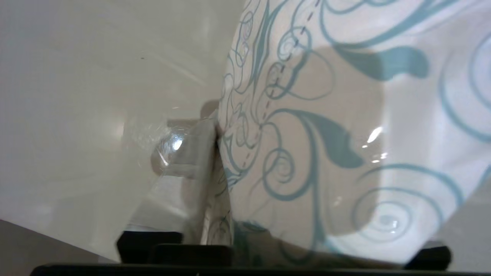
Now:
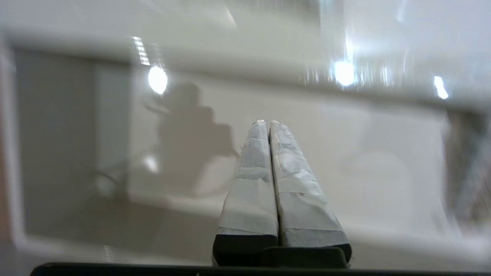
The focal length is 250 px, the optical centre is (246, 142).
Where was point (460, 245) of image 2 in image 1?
out of view
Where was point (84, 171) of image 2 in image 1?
out of view
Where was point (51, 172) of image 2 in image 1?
out of view
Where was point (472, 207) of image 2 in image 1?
out of view
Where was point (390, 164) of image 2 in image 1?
out of view
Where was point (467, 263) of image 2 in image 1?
out of view
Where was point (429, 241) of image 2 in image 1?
out of view
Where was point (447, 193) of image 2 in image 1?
out of view
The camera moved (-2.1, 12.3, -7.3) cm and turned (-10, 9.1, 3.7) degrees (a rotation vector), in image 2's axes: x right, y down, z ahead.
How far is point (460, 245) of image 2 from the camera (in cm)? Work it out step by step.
In image 1: out of view, so can't triangulate
Estimated depth ~ 45.2 cm
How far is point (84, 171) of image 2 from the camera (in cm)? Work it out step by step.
In image 1: out of view, so can't triangulate
Estimated depth ~ 42.2 cm
